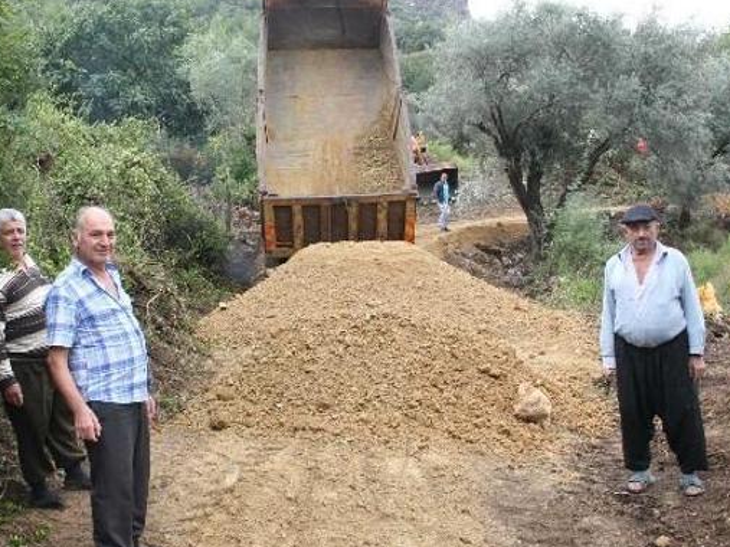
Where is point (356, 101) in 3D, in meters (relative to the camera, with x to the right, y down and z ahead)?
(-0.12, -2.27, 13.17)

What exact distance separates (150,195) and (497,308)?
4269 mm

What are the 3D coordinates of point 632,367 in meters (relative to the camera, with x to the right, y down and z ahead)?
(1.37, 0.48, 5.18)

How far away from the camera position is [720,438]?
6.12 meters

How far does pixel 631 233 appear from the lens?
5.05 meters

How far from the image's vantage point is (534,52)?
17217 millimetres

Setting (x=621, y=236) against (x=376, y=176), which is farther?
(x=621, y=236)

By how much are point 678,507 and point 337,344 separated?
2.58m

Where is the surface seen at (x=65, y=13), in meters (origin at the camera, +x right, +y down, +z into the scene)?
(-7.89, -6.85, 25.97)

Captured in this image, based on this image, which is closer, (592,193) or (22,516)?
(22,516)

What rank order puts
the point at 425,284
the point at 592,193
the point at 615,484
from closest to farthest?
the point at 615,484 < the point at 425,284 < the point at 592,193

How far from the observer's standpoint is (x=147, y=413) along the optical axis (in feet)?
13.0

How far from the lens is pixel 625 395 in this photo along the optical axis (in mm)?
5213

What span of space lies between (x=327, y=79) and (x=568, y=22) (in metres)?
5.95

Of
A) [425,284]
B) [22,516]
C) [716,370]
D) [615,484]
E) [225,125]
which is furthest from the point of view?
[225,125]

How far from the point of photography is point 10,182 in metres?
5.12

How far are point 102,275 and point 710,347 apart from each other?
6177 mm

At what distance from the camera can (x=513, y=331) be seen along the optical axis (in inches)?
362

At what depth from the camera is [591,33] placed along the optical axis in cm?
1727

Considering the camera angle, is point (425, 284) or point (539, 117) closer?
point (425, 284)

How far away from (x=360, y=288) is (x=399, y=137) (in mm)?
3611

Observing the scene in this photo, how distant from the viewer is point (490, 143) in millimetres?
18527

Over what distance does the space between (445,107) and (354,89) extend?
4.53 metres
